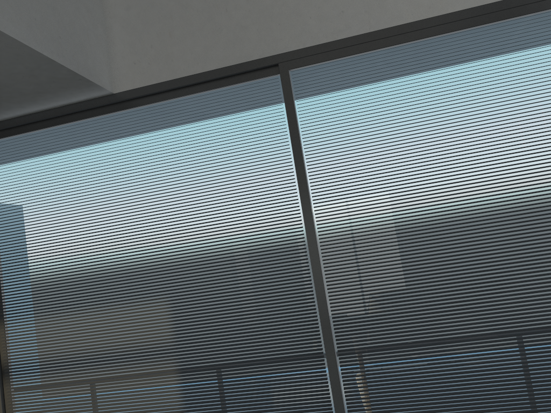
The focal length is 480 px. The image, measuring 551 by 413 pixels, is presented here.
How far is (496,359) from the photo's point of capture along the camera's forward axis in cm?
225

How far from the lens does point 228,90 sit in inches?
104

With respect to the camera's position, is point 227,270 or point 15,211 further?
point 15,211

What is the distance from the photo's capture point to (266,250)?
251 centimetres

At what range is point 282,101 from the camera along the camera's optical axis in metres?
2.54

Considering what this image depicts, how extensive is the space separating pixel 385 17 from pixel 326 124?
2.06ft

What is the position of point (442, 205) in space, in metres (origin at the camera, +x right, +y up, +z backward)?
(0.82, 0.00, -2.35)

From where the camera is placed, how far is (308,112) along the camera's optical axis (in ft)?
8.27

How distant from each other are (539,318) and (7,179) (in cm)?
300

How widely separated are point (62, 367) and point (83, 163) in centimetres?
119

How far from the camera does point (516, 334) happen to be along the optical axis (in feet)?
7.36

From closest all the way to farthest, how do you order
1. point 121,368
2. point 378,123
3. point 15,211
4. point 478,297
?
1. point 478,297
2. point 378,123
3. point 121,368
4. point 15,211

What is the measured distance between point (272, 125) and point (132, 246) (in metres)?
1.03

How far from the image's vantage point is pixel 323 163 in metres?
2.48

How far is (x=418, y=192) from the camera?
2374 mm

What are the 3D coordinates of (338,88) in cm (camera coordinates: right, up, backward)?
(33, 62, -250)

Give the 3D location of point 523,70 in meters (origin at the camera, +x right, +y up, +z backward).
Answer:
(1.20, 0.66, -2.31)

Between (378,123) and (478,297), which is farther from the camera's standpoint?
(378,123)

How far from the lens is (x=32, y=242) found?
9.32ft

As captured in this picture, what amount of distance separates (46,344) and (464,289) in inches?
90.8

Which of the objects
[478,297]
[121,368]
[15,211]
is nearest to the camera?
[478,297]

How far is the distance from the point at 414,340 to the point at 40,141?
94.5 inches

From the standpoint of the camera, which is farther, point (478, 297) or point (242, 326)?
point (242, 326)
